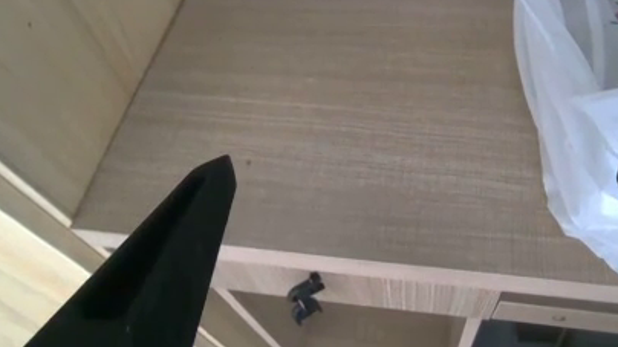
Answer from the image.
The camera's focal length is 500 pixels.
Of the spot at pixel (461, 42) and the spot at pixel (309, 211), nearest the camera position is the spot at pixel (309, 211).
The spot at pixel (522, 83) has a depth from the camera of 14.1 inches.
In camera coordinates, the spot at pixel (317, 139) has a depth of 15.0 inches.
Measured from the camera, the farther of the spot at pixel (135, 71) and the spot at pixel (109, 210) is the spot at pixel (135, 71).
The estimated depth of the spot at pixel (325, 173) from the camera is 14.3 inches.
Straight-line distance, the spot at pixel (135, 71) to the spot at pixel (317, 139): 6.5 inches.
